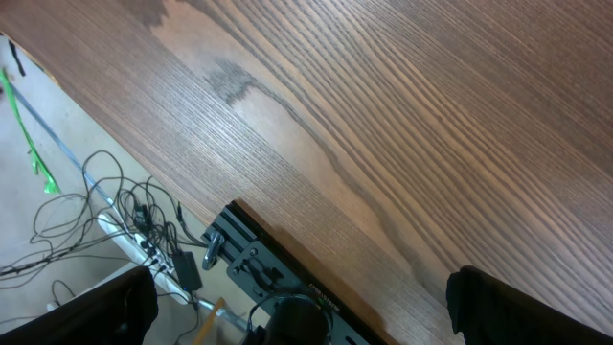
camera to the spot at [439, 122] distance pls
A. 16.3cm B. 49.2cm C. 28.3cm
C
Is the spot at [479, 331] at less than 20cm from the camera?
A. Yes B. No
A
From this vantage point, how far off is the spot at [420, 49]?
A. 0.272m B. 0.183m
A
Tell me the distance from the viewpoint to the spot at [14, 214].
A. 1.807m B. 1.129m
A
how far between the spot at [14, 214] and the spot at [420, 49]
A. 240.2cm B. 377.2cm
A
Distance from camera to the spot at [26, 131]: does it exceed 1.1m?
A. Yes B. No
A
